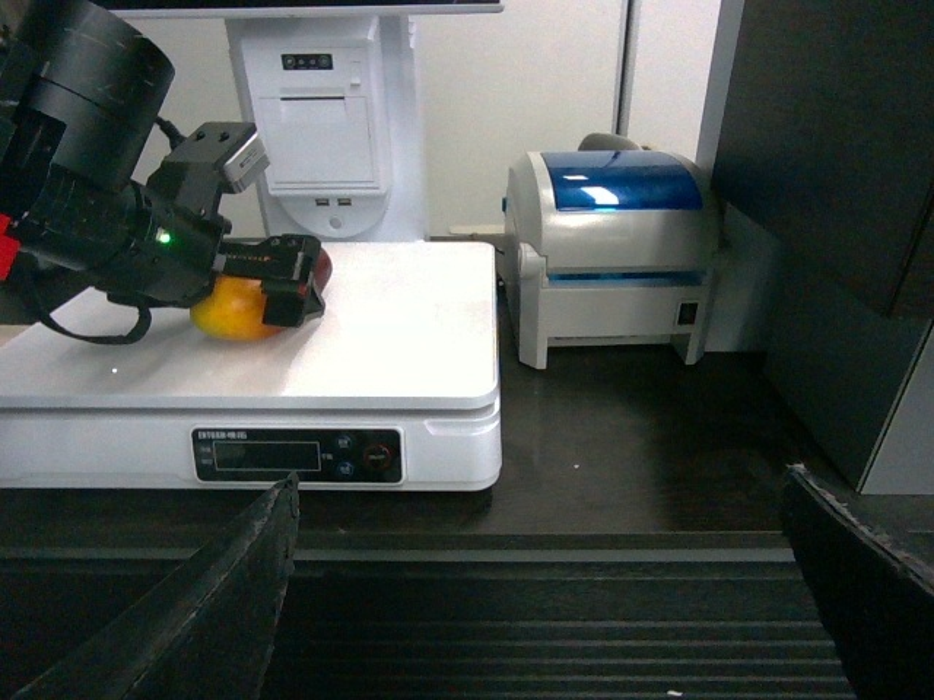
Operator: How far am I from the blue-topped label printer at (613, 248), measured at the fingertips? (in cm)
Robot: 42.8 cm
Operator: Please say whether the mango at (232, 311) lies to the right of the robot's hand. (Y/N)
Robot: N
Operator: The mango at (232, 311): still ahead of the fingertips after they advance 40 cm in the direction they face? (Y/N)
Robot: N
